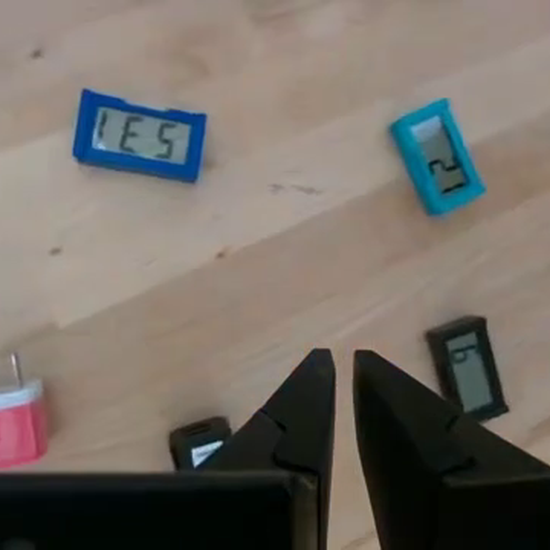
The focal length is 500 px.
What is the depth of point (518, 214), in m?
0.32
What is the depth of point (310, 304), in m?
0.29
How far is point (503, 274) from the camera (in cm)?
31.9
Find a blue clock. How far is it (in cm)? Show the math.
Location: (141, 135)
Edges: (75, 124), (203, 148)
Apparent size = sqrt((203 - 75)**2 + (148 - 124)**2) = 130 px
Real size ~ 6.2 cm
Distance from the camera = focal length * real size / apparent size = 500 * 6.2 / 130 = 23.8 cm
